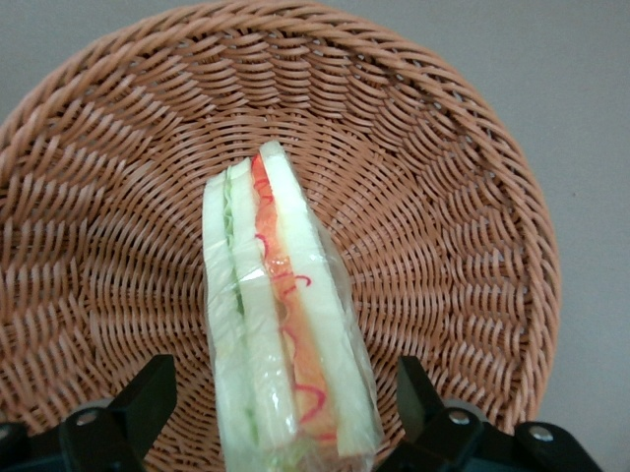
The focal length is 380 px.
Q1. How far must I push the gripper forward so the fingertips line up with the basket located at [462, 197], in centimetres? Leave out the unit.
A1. 5.3

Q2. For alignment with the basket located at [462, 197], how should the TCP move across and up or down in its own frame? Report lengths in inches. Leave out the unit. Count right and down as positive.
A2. 3.6, -2.7

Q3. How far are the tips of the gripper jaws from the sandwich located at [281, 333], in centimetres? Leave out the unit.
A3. 4.3

